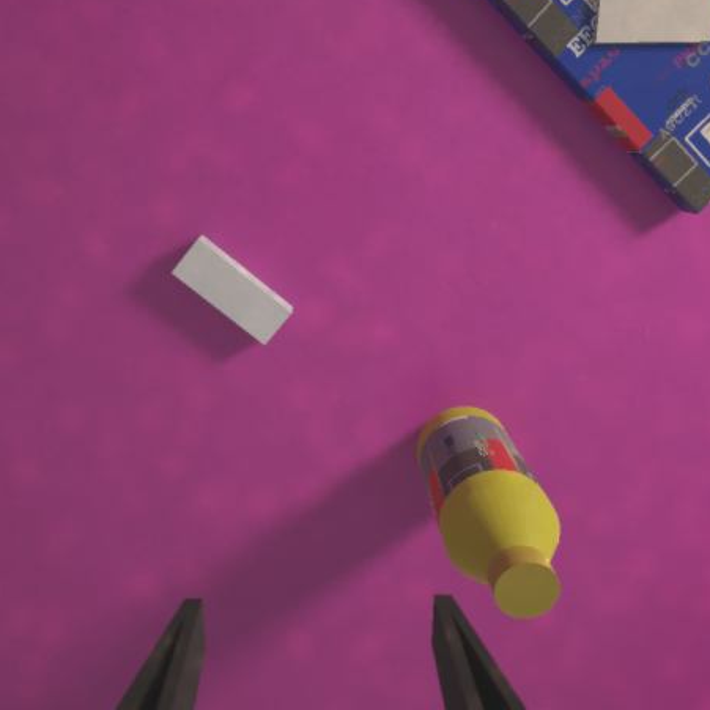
Would lining up on the bottle seen at x=490, y=509 mean heading right? (yes/no)
Answer:
Yes.
Work out where to send the fingers, relative to themselves, to reach the book seen at x=677, y=87. Answer in cm. Use a full sentence.
Answer:
In the end effector's own frame, reaching the book seen at x=677, y=87 takes a move of 19.7 centimetres right, 10.3 centimetres up and 28.3 centimetres forward.
Figure out the distance from the fingertips to the block seen at x=232, y=290. Answer in cm. Use a full sentence.
Answer:
The Euclidean distance from the gripper fingertips to the block seen at x=232, y=290 is 29.1 centimetres.
Does the end effector have to travel left to line up with the point at x=709, y=155? (yes/no)
Answer:
No.
